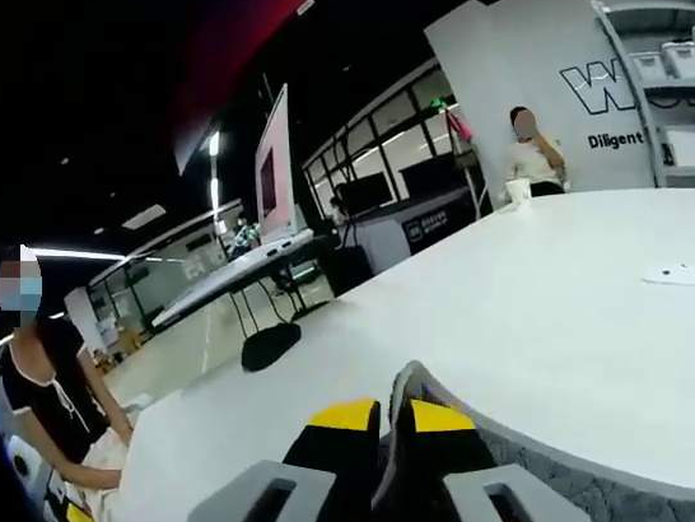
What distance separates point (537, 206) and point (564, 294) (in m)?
0.528

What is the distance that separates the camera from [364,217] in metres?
2.605

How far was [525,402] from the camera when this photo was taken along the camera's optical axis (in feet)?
0.399

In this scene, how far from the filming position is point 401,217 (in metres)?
2.021

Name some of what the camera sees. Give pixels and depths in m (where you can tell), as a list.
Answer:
- seated person (531,164): 1.550 m
- table (535,317): 0.195 m
- towel (598,495)

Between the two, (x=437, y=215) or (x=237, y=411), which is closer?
(x=237, y=411)

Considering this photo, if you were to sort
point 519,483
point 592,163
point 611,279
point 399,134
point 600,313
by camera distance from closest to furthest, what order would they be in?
1. point 519,483
2. point 600,313
3. point 611,279
4. point 592,163
5. point 399,134

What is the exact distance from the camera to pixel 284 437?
7.07 inches

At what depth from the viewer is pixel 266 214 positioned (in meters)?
0.550

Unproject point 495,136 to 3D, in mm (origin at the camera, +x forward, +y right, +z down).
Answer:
(1968, 1283, -1154)

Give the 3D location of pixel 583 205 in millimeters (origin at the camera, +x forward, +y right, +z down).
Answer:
(444, 548, -146)

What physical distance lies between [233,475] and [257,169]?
62.5 cm

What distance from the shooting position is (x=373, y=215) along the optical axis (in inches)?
95.20

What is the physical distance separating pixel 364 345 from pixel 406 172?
3.706 metres

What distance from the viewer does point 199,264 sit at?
5.641 meters

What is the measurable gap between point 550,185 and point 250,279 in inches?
78.94

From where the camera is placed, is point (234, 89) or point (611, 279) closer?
point (611, 279)

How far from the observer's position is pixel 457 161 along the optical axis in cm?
218.8
